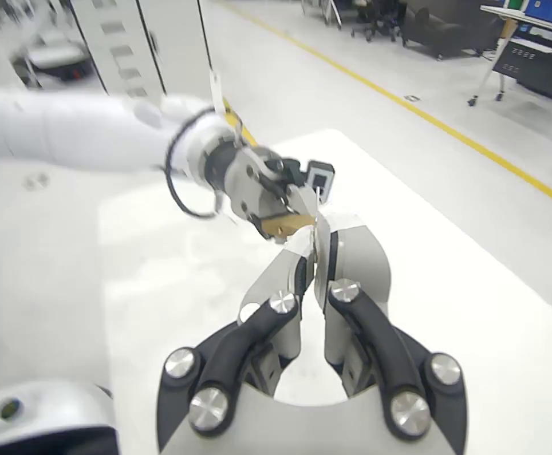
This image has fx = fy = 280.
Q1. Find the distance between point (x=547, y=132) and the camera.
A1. About 199.6cm from the camera.

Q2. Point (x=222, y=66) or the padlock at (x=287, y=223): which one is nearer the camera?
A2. The nearer one is the padlock at (x=287, y=223).

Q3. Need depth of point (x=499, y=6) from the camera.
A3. Roughly 291.0cm from the viewpoint.

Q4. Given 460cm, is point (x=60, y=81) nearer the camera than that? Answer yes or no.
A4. Yes

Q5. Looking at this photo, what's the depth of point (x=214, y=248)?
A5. 49.6cm from the camera.

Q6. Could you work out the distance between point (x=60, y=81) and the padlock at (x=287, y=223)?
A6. I get 409.6cm.

